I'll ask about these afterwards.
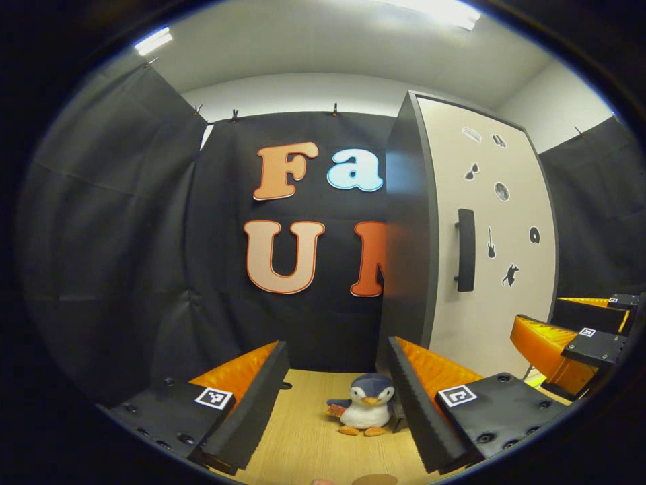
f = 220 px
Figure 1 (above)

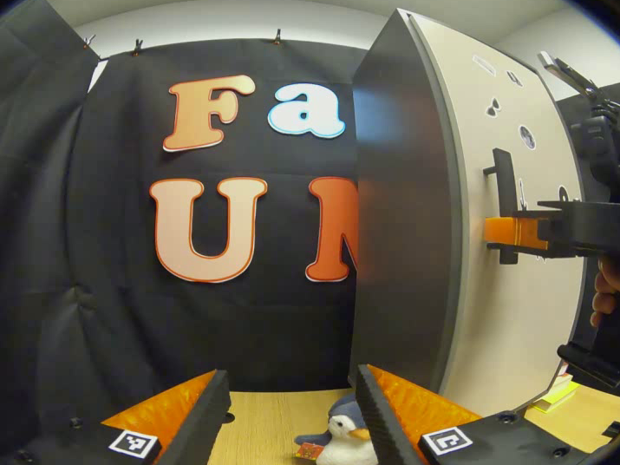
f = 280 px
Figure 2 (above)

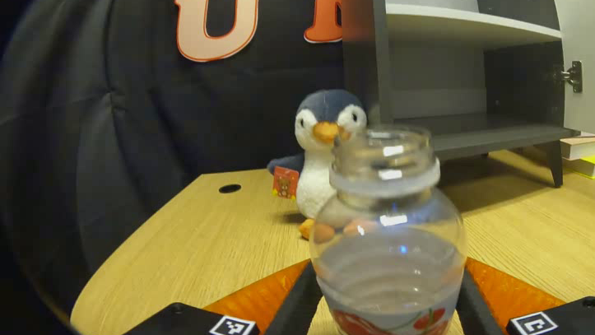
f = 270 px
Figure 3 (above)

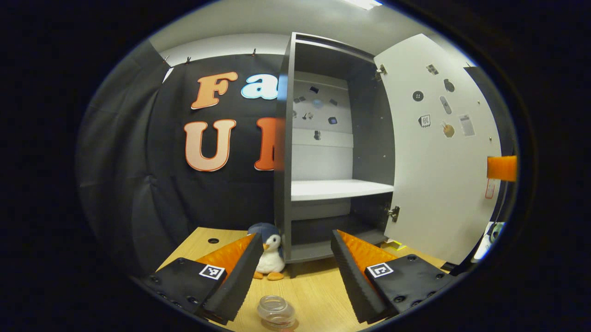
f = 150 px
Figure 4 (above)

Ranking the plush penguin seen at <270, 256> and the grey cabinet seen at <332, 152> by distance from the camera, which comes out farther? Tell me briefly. I think the grey cabinet.
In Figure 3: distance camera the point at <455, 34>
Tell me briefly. Looks like 32.9 cm.
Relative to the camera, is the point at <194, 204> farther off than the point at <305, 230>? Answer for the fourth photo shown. yep
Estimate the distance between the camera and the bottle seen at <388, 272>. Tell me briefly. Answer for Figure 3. The depth is 8.7 cm.
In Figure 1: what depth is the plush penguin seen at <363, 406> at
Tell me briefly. I'd say 35.7 cm.
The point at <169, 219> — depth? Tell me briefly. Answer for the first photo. Close to 68.7 cm.
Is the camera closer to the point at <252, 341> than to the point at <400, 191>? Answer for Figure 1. nope
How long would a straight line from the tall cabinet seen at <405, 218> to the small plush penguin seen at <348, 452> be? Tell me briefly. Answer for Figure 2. About 45.2 cm.
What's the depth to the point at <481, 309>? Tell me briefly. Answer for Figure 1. That's 29.8 cm.
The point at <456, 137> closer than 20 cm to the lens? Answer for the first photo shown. nope
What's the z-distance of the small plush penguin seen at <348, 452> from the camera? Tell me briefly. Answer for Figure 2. I'd estimate 32.3 cm.
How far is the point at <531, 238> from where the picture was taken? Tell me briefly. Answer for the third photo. Depth: 24.0 cm.
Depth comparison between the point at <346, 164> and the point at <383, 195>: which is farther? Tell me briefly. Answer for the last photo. It's the point at <346, 164>.
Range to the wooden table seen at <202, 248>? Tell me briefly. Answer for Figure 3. Around 39.7 cm.
